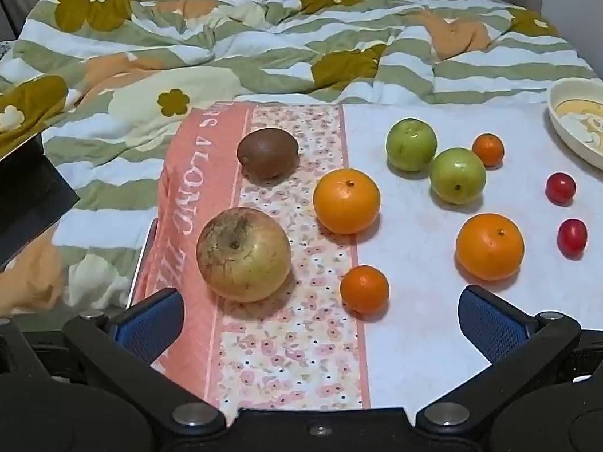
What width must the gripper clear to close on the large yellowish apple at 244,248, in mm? 72
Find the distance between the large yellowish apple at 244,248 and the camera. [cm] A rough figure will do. 30
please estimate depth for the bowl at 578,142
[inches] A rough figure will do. 16
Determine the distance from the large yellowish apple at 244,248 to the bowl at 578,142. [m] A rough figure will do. 0.38
